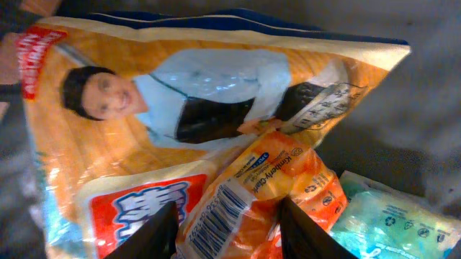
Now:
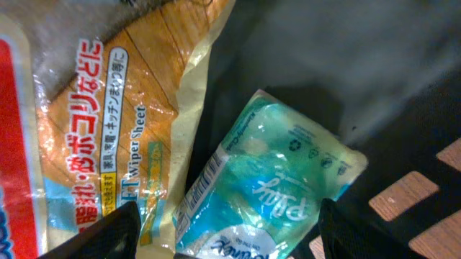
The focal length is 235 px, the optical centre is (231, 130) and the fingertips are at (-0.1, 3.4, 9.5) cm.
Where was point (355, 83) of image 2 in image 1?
[440, 148]
